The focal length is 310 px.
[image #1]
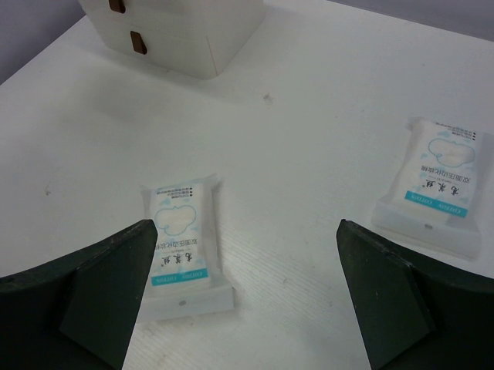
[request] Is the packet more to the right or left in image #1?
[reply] Right.
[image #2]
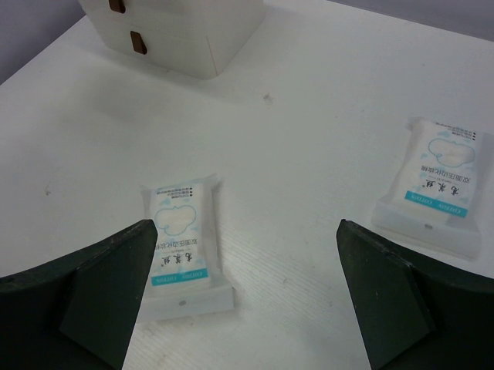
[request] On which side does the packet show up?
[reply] Right.
